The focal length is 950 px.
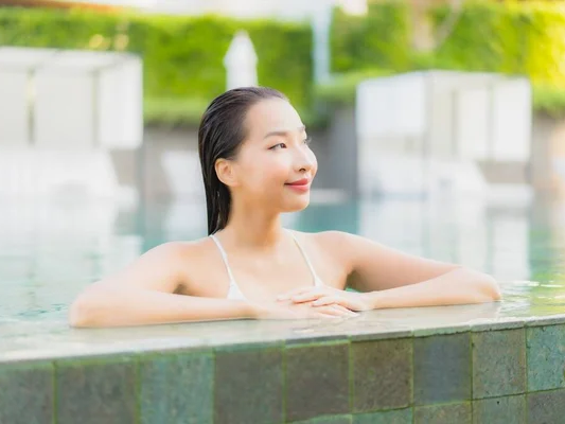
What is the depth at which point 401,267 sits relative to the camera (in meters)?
3.09

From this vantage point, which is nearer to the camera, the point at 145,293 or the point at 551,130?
the point at 145,293

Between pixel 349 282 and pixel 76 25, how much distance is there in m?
19.0

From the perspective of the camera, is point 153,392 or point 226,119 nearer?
point 153,392

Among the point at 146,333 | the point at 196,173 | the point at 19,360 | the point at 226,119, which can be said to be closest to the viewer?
the point at 19,360

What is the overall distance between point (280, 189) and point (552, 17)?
2346cm

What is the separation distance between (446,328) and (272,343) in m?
0.47

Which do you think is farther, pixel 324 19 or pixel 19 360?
pixel 324 19

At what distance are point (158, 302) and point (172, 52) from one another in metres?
20.1

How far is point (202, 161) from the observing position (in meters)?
2.95

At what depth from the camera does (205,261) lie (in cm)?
284

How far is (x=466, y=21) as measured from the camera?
2369 cm

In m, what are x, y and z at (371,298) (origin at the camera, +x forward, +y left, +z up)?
(2.76, -0.26, -0.25)

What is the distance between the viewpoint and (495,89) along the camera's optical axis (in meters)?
19.7

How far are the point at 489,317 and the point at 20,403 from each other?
1.21 meters

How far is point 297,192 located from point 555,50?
23.4 meters

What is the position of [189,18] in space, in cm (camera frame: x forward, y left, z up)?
(2215, 218, 452)

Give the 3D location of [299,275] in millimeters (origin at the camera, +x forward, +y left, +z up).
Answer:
(2896, -52, -193)

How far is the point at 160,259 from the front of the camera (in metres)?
2.72

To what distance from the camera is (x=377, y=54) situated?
906 inches

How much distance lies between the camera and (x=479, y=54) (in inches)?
947

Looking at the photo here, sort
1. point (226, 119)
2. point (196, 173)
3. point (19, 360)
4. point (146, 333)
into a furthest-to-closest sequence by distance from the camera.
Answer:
point (196, 173) → point (226, 119) → point (146, 333) → point (19, 360)

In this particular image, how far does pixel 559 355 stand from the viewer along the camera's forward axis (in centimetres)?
244
